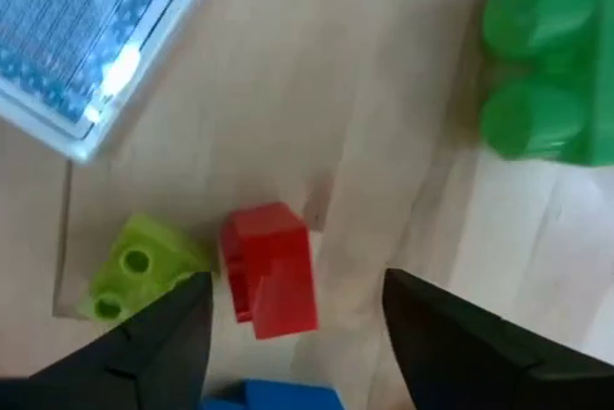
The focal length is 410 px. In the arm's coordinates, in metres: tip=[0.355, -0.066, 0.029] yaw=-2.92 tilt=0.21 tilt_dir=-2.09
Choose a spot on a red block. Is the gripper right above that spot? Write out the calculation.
Red block: pixel (265, 233)
Going straight down, the gripper lands at: (300, 283)
Offset right in the image: about -0.010 m
Offset up in the image: about 0.015 m
Image right, in the arm's axes = (cos(yaw), sin(yaw)) = (cos(-2.92), sin(-2.92)) = (-0.976, -0.220)
Image up, in the arm's axes = (-sin(yaw), cos(yaw)) = (0.220, -0.976)
Move = offset right * image right + offset up * image up = -0.010 * (-0.976, -0.220) + 0.015 * (0.220, -0.976) = (0.013, -0.012) m
Goal = tip + move = (0.355, -0.066) + (0.013, -0.012) = (0.368, -0.078) m
Distance to move = sqrt(0.013^2 + (-0.012)^2) = 0.018 m
Lined up (within 0.02 m)? 0.018 < 0.02, so yes
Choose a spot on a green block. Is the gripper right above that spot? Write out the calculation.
Green block: pixel (569, 111)
Going straight down, the gripper lands at: (300, 283)
Offset right in the image: about 0.083 m
Offset up in the image: about 0.049 m
Image right, in the arm's axes = (cos(yaw), sin(yaw)) = (cos(-2.92), sin(-2.92)) = (-0.976, -0.220)
Image up, in the arm's axes = (-sin(yaw), cos(yaw)) = (0.220, -0.976)
Move = offset right * image right + offset up * image up = 0.083 * (-0.976, -0.220) + 0.049 * (0.220, -0.976) = (-0.070, -0.066) m
Goal = tip + move = (0.355, -0.066) + (-0.070, -0.066) = (0.285, -0.132) m
Distance to move = sqrt((-0.070)^2 + (-0.066)^2) = 0.096 m
Lined up (within 0.02 m)? 0.096 >= 0.02, so no
